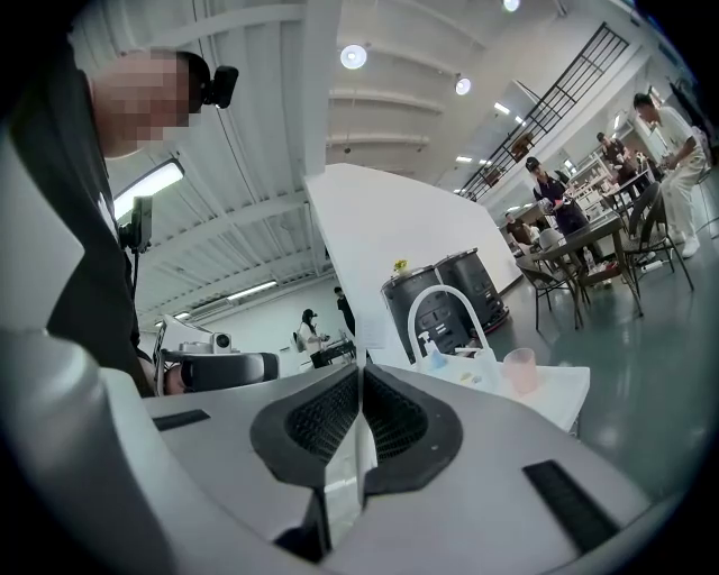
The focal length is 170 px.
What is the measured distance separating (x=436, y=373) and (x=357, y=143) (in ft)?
20.89

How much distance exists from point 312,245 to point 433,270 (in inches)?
85.47

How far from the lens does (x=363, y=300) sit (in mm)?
1337

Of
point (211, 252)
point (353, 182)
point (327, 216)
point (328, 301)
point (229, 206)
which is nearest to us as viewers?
point (327, 216)

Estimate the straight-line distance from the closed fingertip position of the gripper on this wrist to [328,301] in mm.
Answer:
4633

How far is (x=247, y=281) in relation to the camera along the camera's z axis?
131.65 inches

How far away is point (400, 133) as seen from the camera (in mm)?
4746

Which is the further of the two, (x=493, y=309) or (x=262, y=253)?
(x=262, y=253)

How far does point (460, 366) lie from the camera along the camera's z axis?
22.25 inches

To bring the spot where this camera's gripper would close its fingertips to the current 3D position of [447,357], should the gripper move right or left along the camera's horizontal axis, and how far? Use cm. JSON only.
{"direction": "right", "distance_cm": 38.5}

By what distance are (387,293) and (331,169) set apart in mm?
2645

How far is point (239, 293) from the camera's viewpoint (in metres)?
3.35

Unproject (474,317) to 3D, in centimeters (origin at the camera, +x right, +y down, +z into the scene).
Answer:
(29.9, 9.5, 40.1)

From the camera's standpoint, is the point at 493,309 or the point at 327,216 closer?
the point at 327,216

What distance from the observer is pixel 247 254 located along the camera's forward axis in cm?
276.3

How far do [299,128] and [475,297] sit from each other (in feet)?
8.08

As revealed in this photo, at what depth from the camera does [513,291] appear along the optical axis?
2.53 m

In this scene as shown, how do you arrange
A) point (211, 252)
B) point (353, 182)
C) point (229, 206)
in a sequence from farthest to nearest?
point (353, 182) > point (211, 252) > point (229, 206)

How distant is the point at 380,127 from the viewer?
433.0 centimetres

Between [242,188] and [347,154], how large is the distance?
4.81 metres

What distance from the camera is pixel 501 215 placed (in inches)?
227.76

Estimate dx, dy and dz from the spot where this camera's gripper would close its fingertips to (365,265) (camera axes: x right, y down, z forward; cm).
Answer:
(3.4, -19.0, 131.8)

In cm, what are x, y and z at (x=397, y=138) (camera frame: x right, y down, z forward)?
(122.7, -508.5, 491.9)

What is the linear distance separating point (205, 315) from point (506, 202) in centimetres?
1015.5

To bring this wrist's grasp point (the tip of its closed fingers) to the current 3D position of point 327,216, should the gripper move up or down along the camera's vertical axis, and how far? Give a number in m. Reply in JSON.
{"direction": "up", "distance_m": 0.652}

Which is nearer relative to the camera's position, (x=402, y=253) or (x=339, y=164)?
(x=402, y=253)

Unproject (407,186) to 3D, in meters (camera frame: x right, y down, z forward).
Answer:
(0.873, -1.854, 3.013)
